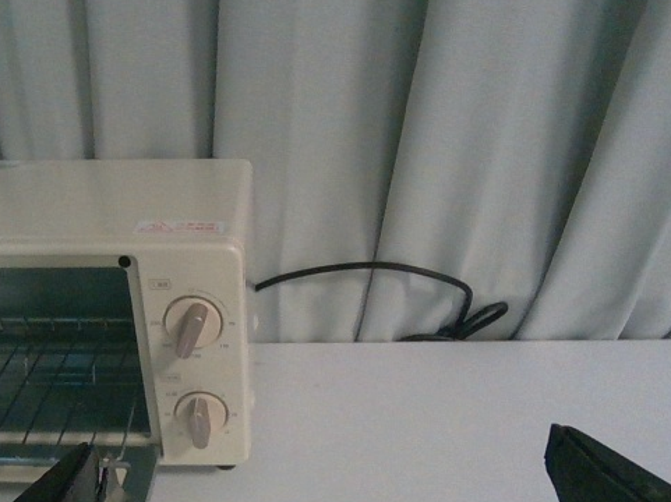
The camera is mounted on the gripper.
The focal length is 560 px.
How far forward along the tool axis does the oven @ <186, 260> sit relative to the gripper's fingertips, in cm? About 22.5 centimeters.
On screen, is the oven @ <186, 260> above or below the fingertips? In the photo, the oven @ <186, 260> is above the fingertips.
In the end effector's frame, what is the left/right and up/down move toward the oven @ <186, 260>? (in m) You'd move 0.050 meters left and 0.062 meters down.
